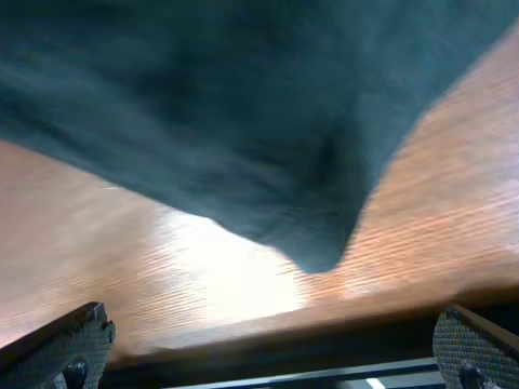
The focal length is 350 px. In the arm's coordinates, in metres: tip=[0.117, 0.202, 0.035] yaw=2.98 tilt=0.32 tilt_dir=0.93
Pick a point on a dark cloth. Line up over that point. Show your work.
Dark cloth: at (238, 106)
Spot straight below the gripper: (291, 210)
Offset right in the picture ≈ -0.019 m
Offset up in the picture ≈ 0.040 m
Picture right, in the arm's axes = (cos(yaw), sin(yaw)) = (cos(2.98), sin(2.98)) = (-0.987, 0.161)
Picture up, in the arm's axes = (-sin(yaw), cos(yaw)) = (-0.161, -0.987)
Move = offset right * picture right + offset up * picture up = -0.019 * (-0.987, 0.161) + 0.040 * (-0.161, -0.987) = (0.012, -0.043) m
New position = tip + move = (0.117, 0.202) + (0.012, -0.043) = (0.129, 0.159) m
Distance to move = sqrt(0.012^2 + (-0.043)^2) = 0.045 m
Lined up to begin with (within 0.02 m)? 0.045 >= 0.02, so no
